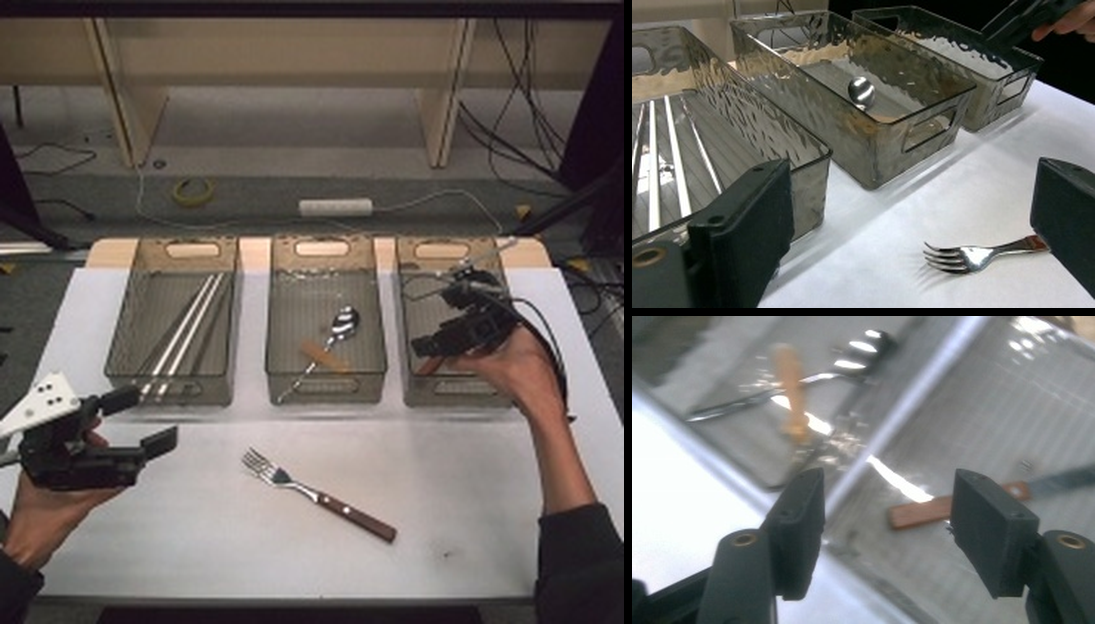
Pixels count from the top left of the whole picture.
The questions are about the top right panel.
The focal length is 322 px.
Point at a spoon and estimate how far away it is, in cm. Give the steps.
Pixel: (862, 91)
Endpoints: (848, 94), (873, 94)
Span in the image = 873 − 848 = 25 px
Actual span ≈ 3.2 cm
Distance = focal length × actual span / span in the image = 322 × 3.2 / 25 = 41.2 cm
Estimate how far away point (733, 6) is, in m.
1.319
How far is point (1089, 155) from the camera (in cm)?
42.1
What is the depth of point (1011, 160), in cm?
38.2
